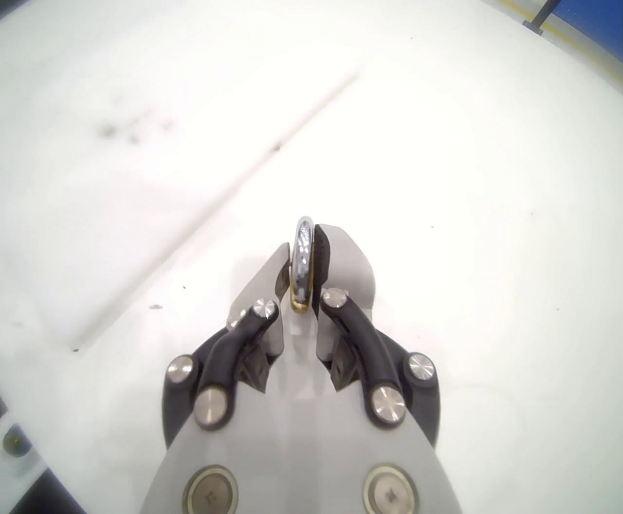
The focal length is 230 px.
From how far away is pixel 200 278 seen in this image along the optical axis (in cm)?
15.2

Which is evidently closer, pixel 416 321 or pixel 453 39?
pixel 416 321

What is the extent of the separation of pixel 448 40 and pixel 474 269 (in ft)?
0.809

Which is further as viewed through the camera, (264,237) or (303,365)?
(264,237)

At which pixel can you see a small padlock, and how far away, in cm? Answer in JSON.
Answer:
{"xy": [302, 265], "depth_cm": 10.3}

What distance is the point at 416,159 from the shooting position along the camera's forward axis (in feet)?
0.606

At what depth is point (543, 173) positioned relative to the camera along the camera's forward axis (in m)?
0.187

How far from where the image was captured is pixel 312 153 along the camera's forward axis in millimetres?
181

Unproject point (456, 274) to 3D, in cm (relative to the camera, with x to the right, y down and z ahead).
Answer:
(10.3, 1.9, 16.0)

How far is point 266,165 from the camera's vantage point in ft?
0.579

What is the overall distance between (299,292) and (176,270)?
0.320 ft

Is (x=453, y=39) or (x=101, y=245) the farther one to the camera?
(x=453, y=39)

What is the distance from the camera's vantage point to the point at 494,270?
0.529ft

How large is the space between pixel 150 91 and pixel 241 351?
0.235 metres

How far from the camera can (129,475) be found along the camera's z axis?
0.393ft

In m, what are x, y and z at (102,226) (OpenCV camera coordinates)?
(-0.142, -0.015, 0.157)

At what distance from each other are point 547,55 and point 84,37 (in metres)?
0.506

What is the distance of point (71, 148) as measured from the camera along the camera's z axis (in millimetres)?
173
